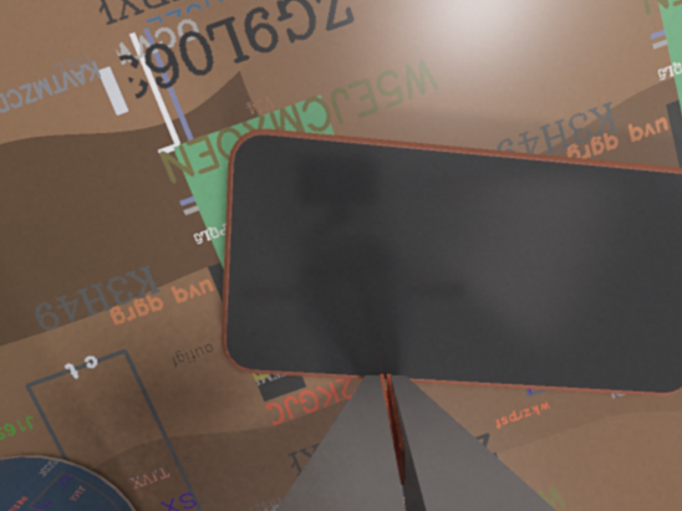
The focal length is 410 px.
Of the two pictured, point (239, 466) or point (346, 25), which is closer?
point (346, 25)

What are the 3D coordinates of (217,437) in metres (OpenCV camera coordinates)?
(-0.042, 0.062, 0.146)

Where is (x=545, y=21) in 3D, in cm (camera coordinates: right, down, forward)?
(6.3, -7.2, 12.3)

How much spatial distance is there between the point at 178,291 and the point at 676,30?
178 millimetres

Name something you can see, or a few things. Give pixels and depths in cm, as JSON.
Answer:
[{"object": "phone", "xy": [466, 264], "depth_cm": 12.7}]

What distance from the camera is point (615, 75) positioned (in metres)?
0.126

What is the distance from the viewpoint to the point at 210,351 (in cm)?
14.0

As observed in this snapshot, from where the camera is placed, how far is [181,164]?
13.0 cm

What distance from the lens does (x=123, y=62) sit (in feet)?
0.410

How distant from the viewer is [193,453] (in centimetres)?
14.7

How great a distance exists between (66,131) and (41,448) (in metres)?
0.105

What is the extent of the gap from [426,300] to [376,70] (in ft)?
0.239

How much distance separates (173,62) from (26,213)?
0.065m

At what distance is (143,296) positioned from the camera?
0.450 feet

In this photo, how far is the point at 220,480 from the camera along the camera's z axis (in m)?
0.149

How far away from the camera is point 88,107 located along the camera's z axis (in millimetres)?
127
